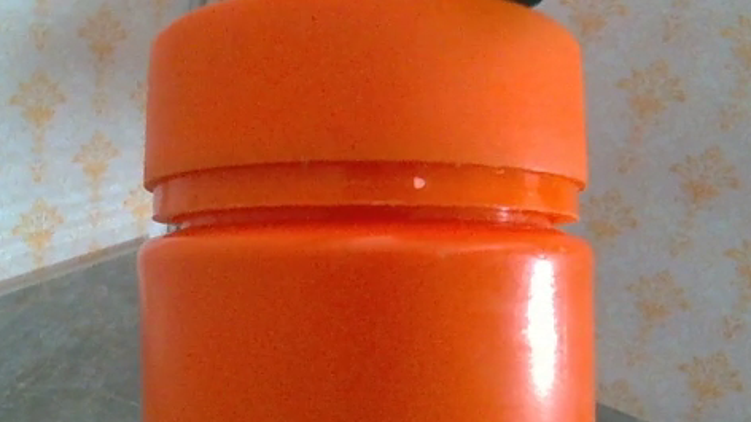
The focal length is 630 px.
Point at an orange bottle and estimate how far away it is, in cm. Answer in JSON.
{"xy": [366, 296], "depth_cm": 5.1}
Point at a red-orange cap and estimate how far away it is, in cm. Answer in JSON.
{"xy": [352, 72], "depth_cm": 5.2}
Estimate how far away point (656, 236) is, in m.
0.598
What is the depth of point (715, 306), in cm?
59.1
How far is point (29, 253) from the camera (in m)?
0.618
